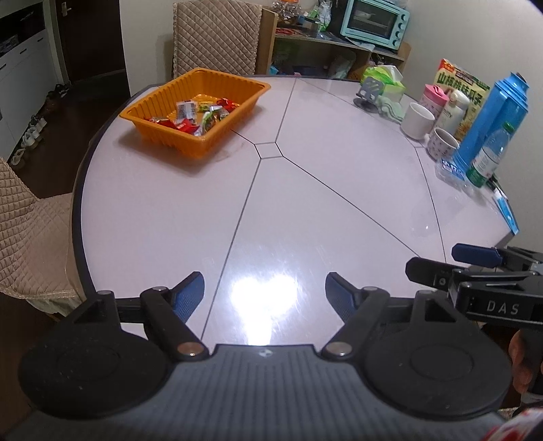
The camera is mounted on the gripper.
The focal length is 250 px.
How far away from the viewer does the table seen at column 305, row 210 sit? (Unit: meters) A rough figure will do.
approximately 0.41 meters

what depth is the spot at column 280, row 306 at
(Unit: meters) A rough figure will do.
approximately 0.31 meters

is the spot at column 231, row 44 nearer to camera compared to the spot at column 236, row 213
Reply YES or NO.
NO

